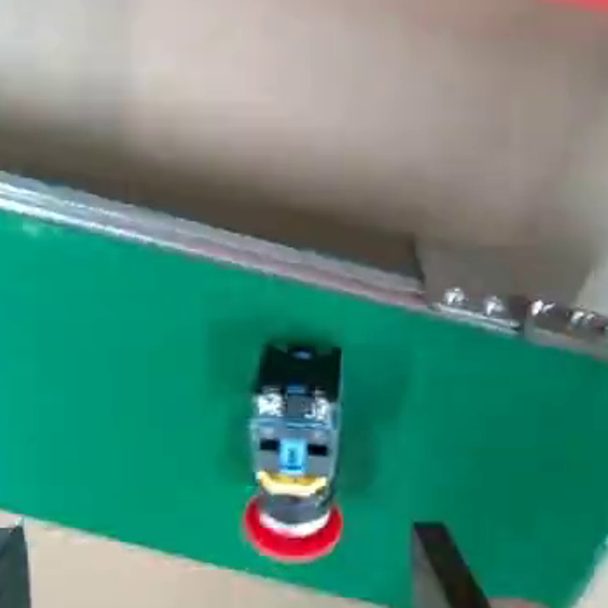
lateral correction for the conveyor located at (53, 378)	Left 7.5 centimetres.
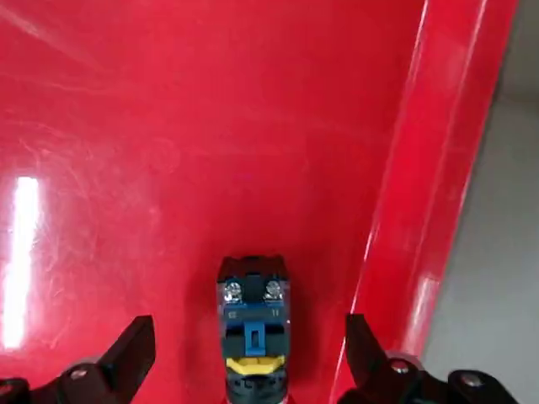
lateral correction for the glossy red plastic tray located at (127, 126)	Left 5.9 centimetres.
